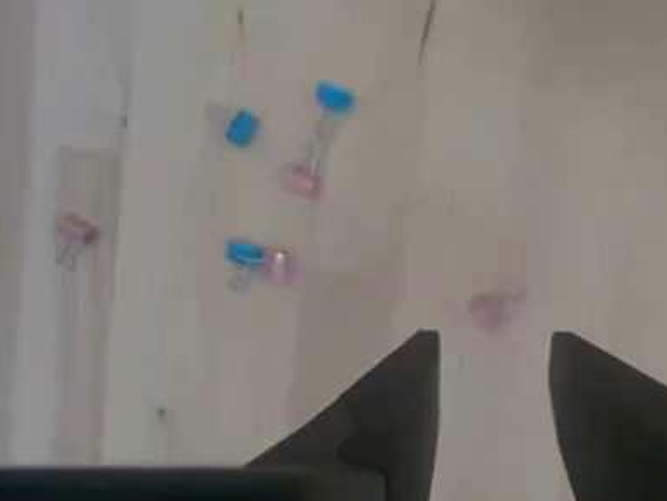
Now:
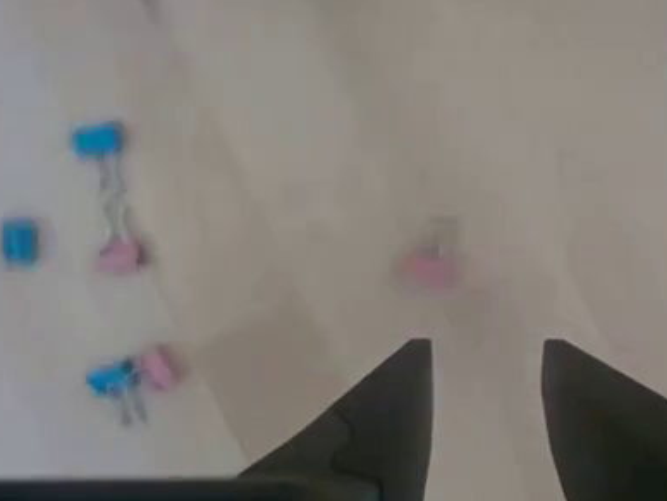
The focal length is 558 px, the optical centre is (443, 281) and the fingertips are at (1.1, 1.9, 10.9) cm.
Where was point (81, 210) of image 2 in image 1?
[294, 134]
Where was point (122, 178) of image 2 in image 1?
[334, 130]
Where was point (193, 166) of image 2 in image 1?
[384, 151]
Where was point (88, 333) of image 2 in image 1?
[248, 217]
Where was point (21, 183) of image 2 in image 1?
[267, 93]
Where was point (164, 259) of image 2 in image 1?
[326, 197]
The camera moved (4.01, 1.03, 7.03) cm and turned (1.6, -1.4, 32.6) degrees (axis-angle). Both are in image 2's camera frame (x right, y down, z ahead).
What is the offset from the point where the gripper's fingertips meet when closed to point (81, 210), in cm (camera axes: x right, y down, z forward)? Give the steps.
Same point in image 1: (294, 134)
Lens distortion: small
Without the rotation = (294, 134) rotated by (-1.6, 1.4, -32.6) degrees = (258, 249)
Shift in x = 258 - 81 = 177 px
Pixels from centre = 258 - 443 = -185 px
Depth = (focal length * move right - pixels from centre * move ahead) / shift = (558 * 4.01 - (-185) * 7.03) / 177 = (2237.58 - (-1300.55)) / 177 = 3538.13 / 177 = 20.0 cm
Right of the camera = (x - centre x) * depth / focal length = (81 - 443) * 20.0 / 558 = -13.0 cm
Down from the camera = (y - centre y) * depth / focal length = (210 - 281) * 20.0 / 558 = -2.5 cm
From the fingertips = (right, down, depth) - fingertips = (-13.0, -2.5, 20.0) - (1.1, 1.9, 10.9) = (-14.1, -4.4, 9.1) cm
Is that point where the fingertips would close? no
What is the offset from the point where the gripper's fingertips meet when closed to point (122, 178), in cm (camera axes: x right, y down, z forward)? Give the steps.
Same point in image 1: (334, 130)
Lens distortion: small
Without the rotation = (334, 130) rotated by (-1.6, 1.4, -32.6) degrees = (289, 224)
Shift in x = 289 - 122 = 167 px
Pixels from centre = 289 - 443 = -154 px
Depth = (focal length * move right - pixels from centre * move ahead) / shift = (558 * 4.01 - (-154) * 7.03) / 167 = (2237.58 - (-1082.62)) / 167 = 3320.2 / 167 = 19.9 cm
Right of the camera: about -11.6 cm
Down from the camera: about -3.7 cm
From the fingertips = (right, down, depth) - fingertips = (-11.6, -3.7, 19.9) - (1.1, 1.9, 10.9) = (-12.7, -5.6, 9.0) cm
Is that point where the fingertips would close? no
